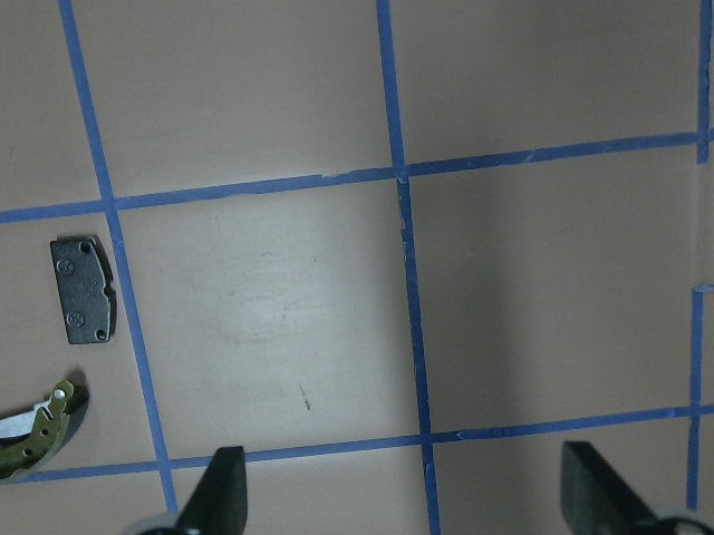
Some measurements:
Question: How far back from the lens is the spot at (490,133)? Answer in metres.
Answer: 0.412 m

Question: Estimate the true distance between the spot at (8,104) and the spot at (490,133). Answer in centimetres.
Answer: 38.2 cm

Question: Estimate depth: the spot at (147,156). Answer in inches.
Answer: 16.4 in

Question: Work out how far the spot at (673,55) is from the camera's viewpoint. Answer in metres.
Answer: 0.399 m

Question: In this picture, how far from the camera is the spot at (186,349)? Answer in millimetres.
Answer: 451 mm

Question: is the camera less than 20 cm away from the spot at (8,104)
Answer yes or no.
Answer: no

